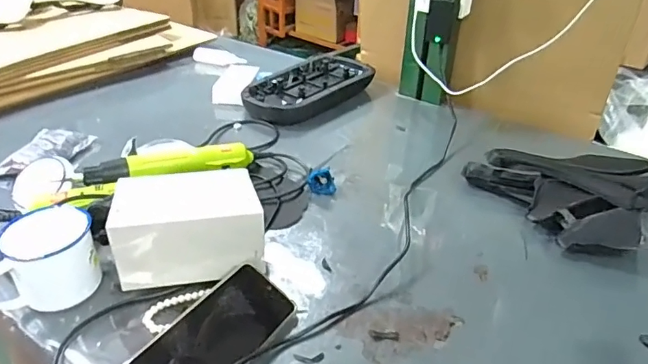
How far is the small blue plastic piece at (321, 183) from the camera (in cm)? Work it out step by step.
Opposite edges: (306, 181), (334, 181)
Actual span ≈ 4.1 cm
Span in pixels = 334 - 306 = 28 px
Focal length ≈ 490 px
Distance from the camera = focal length × actual span / span in pixels = 490 × 4.1 / 28 = 71.7 cm
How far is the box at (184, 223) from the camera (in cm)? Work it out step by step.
Opposite edges: (106, 231), (265, 231)
Actual span ≈ 18.1 cm
Span in pixels = 265 - 106 = 159 px
Distance from the camera = focal length × actual span / span in pixels = 490 × 18.1 / 159 = 55.8 cm
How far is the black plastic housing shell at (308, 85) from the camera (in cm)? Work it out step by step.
Opposite edges: (250, 116), (369, 65)
Actual span ≈ 26.2 cm
Span in pixels = √((369 - 250)² + (116 - 65)²) = 129 px
Distance from the camera = focal length × actual span / span in pixels = 490 × 26.2 / 129 = 99.5 cm
